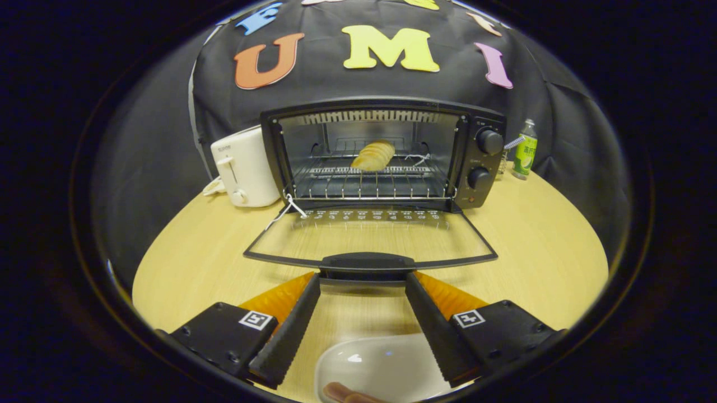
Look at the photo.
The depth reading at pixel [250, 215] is 29.0 centimeters.
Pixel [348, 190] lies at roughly 27.6 centimeters from the camera.
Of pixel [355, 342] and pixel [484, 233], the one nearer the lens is pixel [355, 342].
